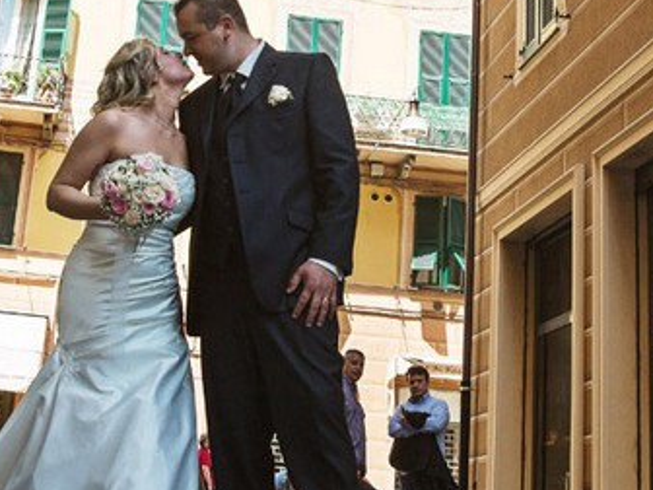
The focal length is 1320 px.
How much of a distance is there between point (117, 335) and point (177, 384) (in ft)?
0.83

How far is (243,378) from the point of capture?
395cm

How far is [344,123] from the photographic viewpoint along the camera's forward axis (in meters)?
3.96

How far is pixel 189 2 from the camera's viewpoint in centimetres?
408

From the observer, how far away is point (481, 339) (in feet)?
41.2

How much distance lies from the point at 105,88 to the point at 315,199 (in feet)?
3.69

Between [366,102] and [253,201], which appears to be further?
[366,102]

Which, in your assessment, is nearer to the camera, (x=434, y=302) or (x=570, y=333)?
(x=570, y=333)

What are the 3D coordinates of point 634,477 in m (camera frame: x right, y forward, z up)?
(2.13, 9.07, -1.61)

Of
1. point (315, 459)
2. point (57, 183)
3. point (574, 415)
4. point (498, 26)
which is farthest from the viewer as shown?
point (498, 26)

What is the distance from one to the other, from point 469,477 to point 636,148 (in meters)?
4.24

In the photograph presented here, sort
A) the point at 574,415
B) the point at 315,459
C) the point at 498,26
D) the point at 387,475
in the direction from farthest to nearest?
the point at 387,475
the point at 498,26
the point at 574,415
the point at 315,459

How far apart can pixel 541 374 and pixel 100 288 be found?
759 centimetres

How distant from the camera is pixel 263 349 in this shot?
12.6 feet

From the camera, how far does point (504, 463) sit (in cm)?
1143

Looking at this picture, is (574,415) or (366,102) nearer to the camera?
(574,415)

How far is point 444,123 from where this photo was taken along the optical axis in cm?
2562

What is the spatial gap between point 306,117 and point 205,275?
57 cm

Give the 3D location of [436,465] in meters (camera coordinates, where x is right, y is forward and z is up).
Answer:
(0.91, 10.89, -1.81)

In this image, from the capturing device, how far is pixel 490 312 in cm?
1226

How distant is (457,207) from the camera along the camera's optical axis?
2579 cm

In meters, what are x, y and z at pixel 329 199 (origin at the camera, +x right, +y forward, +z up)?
(0.01, 3.86, 0.13)

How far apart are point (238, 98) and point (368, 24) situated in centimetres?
2269
